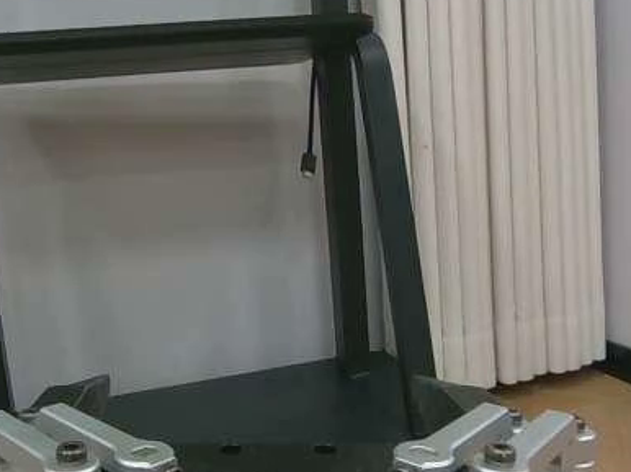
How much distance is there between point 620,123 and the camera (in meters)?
1.082

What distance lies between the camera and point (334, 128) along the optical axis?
0.928m

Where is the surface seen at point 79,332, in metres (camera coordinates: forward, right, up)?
(0.951, -0.366, -0.150)

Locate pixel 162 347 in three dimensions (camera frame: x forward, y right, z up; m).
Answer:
(1.008, -0.247, -0.180)

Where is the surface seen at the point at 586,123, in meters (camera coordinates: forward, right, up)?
(1.079, 0.426, 0.179)

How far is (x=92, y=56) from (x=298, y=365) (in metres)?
0.595

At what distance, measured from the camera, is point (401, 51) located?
0.959m

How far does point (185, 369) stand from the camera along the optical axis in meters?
1.027

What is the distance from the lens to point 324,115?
934mm

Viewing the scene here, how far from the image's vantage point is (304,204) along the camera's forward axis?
1073 millimetres

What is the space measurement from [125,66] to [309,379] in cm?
53.7

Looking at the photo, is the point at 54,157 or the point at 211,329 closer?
the point at 54,157

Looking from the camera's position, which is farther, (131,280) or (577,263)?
(577,263)

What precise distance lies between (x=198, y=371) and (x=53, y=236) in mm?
322

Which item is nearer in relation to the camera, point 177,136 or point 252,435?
point 252,435

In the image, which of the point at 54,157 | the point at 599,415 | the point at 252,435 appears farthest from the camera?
the point at 599,415

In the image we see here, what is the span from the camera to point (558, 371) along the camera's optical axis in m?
1.114

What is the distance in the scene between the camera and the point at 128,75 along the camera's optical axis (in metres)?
0.858

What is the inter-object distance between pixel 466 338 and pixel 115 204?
58.7 cm

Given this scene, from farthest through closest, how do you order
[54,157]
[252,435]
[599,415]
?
[599,415] → [54,157] → [252,435]

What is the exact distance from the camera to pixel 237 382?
99.0cm

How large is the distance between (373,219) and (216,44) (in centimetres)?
38.5

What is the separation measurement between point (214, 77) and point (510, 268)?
1.825 ft
